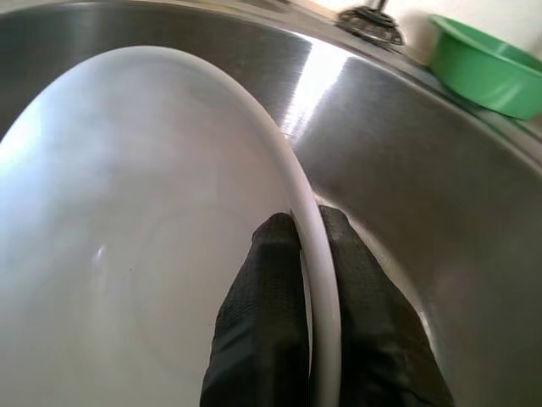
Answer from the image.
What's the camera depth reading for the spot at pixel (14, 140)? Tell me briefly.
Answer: From the lens, the spot at pixel (14, 140) is about 12.4 cm away.
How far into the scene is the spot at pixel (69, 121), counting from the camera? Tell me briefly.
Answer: Seen from the camera, the spot at pixel (69, 121) lies at a depth of 12.4 cm.
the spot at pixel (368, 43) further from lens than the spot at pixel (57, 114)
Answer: Yes
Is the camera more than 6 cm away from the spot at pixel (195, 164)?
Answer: Yes
